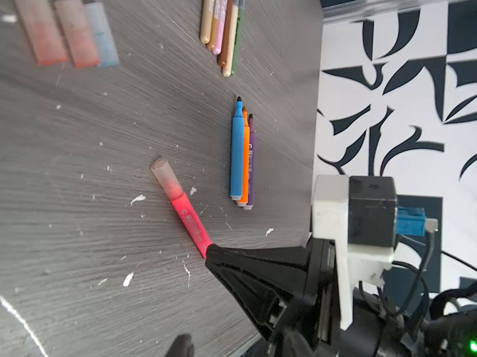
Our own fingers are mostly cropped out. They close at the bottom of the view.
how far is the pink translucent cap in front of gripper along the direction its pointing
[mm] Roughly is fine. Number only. 175
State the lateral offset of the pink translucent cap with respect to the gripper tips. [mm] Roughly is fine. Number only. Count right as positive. -61
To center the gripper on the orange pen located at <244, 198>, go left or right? right
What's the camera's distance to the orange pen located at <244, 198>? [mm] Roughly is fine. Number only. 394
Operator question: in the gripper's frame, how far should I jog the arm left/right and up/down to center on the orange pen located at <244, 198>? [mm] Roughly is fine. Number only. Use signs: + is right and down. (16, 107)
